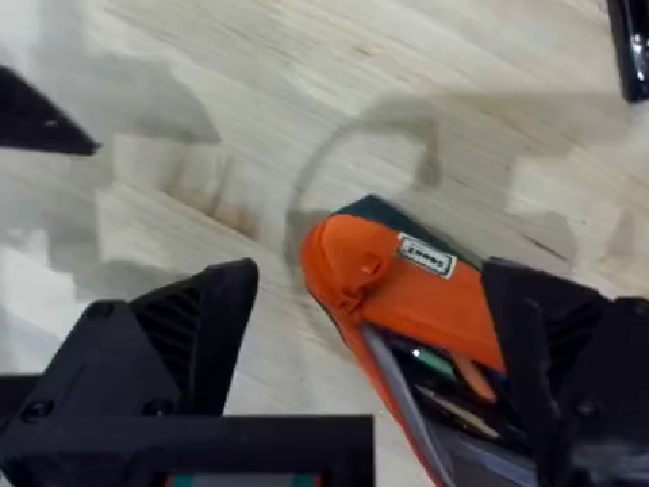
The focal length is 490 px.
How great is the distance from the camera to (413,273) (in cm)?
27.0

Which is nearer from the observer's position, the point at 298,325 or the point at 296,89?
the point at 296,89

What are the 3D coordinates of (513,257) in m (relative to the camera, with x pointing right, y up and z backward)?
(0.125, -0.009, -0.320)

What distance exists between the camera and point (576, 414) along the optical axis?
9.3 cm

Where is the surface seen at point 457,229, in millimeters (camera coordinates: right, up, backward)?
(89, 9, -323)

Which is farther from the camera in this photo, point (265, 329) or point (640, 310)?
point (265, 329)

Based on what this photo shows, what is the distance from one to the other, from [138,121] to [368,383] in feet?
0.794

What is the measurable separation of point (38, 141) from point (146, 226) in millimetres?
154

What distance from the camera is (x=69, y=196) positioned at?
36.6 centimetres

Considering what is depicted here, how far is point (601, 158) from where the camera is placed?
0.300 metres

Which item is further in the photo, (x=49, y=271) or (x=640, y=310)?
(x=49, y=271)

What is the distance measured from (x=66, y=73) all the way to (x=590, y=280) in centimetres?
37.8

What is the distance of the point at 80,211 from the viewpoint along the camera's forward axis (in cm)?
36.6

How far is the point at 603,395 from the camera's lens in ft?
0.312

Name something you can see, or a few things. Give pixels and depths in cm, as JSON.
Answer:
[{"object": "bag", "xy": [392, 305], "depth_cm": 24.6}]

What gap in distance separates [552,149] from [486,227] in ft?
0.212

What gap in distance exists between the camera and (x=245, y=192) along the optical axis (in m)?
0.343

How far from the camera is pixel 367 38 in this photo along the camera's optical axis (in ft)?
1.022
